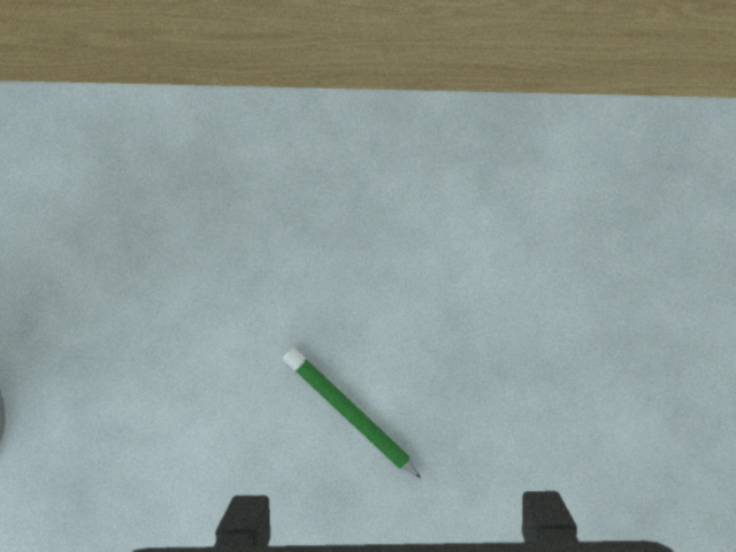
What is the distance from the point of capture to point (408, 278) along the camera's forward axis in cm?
42.6

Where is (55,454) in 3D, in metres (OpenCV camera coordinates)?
(-0.188, 0.108, 0.444)

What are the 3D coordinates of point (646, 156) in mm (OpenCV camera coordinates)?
(162, -69, 415)

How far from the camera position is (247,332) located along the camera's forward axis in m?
0.43

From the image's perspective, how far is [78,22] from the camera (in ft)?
4.28

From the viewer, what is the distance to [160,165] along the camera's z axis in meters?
0.43

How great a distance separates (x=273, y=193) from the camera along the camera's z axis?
426 mm

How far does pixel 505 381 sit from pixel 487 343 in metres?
0.03

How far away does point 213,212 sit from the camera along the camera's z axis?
428mm

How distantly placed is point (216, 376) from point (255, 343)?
0.102 ft

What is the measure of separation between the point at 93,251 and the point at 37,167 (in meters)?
0.06

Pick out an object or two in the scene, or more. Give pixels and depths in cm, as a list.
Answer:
- pen [350, 411]: 42.4 cm

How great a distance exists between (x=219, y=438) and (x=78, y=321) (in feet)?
0.36

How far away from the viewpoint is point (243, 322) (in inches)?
17.03

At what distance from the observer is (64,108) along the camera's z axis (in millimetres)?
428
